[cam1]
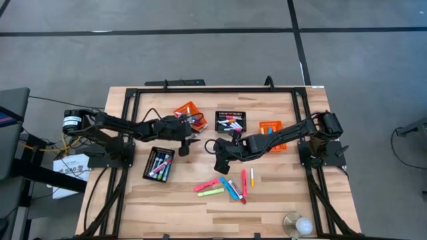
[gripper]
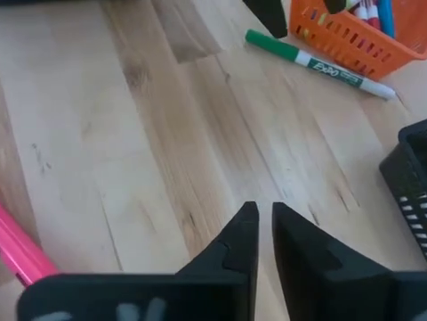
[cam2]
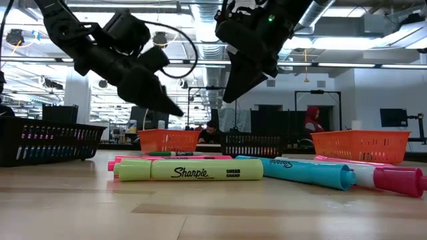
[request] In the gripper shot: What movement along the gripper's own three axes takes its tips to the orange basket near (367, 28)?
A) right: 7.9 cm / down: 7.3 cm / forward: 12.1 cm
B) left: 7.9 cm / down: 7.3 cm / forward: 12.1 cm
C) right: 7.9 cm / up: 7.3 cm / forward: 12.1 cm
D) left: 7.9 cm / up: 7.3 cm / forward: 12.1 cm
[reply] C) right: 7.9 cm / up: 7.3 cm / forward: 12.1 cm
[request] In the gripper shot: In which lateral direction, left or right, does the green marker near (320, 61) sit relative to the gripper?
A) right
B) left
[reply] A) right
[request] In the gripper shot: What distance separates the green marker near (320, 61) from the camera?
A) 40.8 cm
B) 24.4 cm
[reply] B) 24.4 cm
